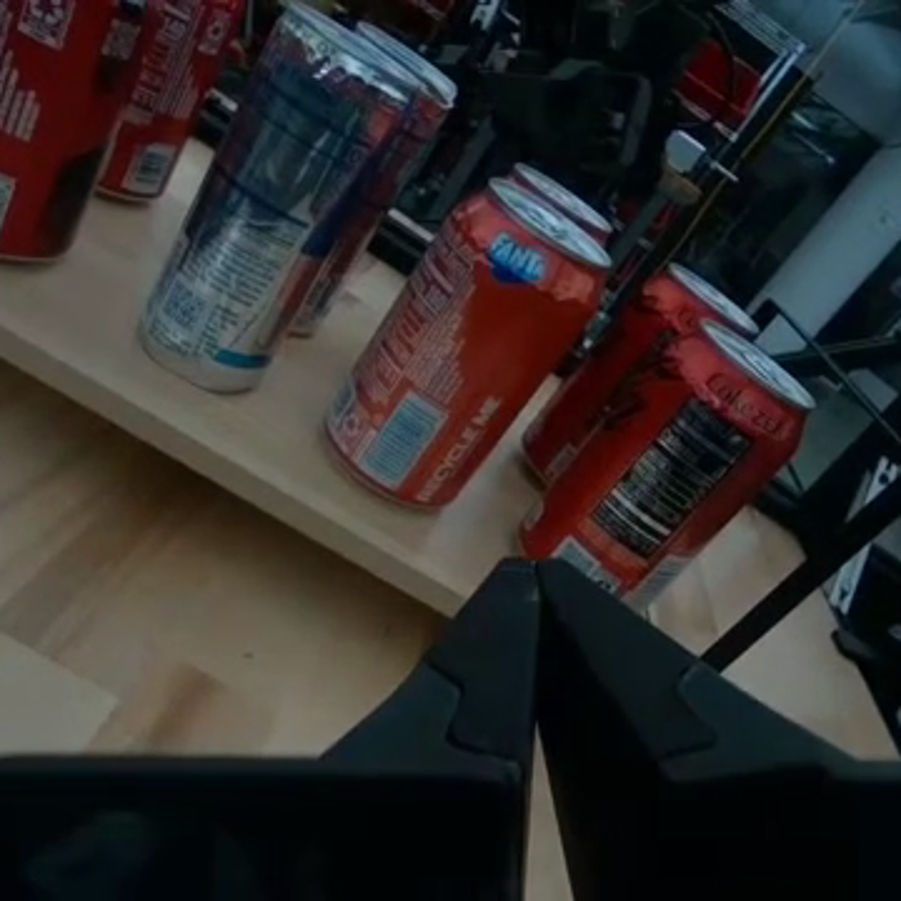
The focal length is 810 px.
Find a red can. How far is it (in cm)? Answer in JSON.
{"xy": [499, 299], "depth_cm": 27.8}
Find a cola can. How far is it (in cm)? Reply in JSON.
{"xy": [699, 429], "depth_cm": 29.5}
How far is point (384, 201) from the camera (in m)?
0.31
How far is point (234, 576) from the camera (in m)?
0.32
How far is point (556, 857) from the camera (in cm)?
29.9
